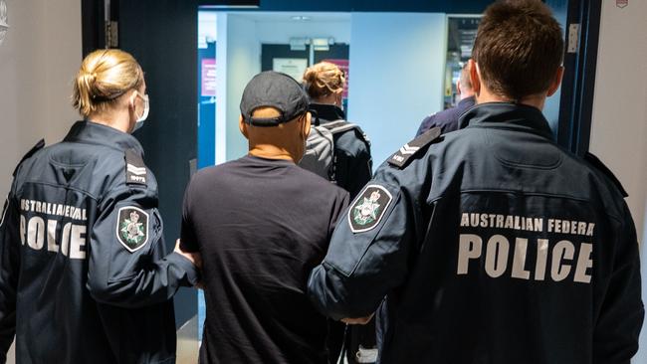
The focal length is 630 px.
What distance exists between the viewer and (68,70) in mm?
2670

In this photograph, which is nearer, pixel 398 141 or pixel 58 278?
pixel 58 278

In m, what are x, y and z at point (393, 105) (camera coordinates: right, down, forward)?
(0.71, -0.77, 6.46)

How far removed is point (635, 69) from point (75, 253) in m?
1.99

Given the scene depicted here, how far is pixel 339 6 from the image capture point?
6.38 metres

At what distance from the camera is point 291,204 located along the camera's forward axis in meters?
1.49

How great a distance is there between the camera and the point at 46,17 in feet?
8.65

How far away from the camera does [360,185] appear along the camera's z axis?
2988 mm

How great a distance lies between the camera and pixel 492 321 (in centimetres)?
127

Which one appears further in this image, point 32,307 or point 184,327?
point 184,327

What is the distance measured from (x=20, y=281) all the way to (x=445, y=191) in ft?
3.96

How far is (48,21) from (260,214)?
1690mm

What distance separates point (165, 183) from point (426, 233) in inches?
88.6

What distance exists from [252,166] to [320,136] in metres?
1.29

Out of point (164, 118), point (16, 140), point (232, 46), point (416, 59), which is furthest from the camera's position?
point (232, 46)

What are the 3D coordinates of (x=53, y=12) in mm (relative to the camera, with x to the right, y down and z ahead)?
(-1121, -704, 2633)

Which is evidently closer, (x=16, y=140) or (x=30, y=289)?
(x=30, y=289)

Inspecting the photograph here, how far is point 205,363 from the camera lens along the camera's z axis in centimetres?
156

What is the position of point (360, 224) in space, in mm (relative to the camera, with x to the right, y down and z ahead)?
(76, 86, 1294)

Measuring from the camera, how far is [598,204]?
1.27 m

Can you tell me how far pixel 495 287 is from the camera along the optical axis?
1265mm

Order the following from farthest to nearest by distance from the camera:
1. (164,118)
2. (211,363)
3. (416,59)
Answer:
(416,59) > (164,118) > (211,363)

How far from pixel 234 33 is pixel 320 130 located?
5.88 m
